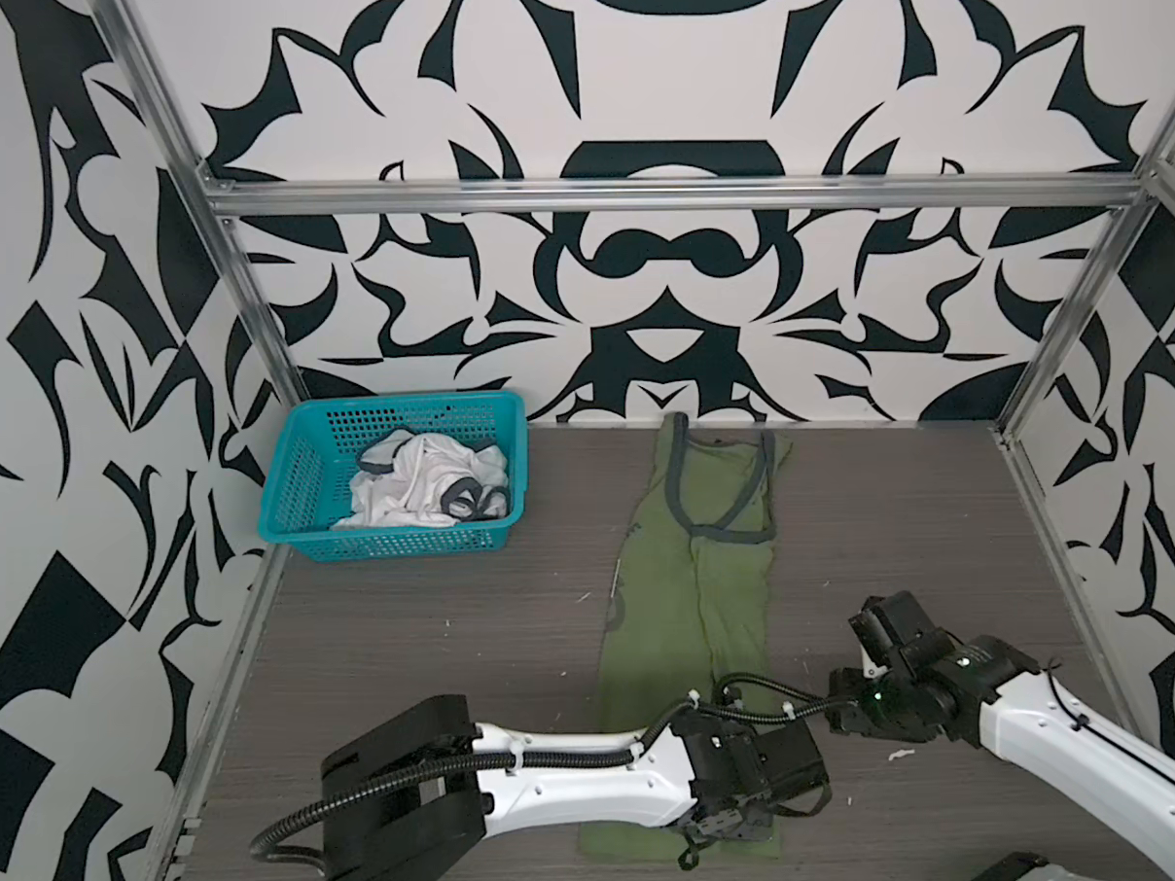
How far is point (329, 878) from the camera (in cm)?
44.0
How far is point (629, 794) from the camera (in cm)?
53.1
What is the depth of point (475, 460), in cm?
105.8
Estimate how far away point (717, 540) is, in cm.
105.5
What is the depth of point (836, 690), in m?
0.782
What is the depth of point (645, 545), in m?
1.072
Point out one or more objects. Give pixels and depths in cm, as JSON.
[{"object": "white grey tank top", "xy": [403, 478], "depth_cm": 103.3}, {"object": "teal plastic basket", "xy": [312, 456], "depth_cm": 112.7}]
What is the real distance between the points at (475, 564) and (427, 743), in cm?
61.2
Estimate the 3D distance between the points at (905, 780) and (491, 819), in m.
0.609
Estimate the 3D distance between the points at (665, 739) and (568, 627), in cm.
45.0
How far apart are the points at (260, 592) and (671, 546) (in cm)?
61.5
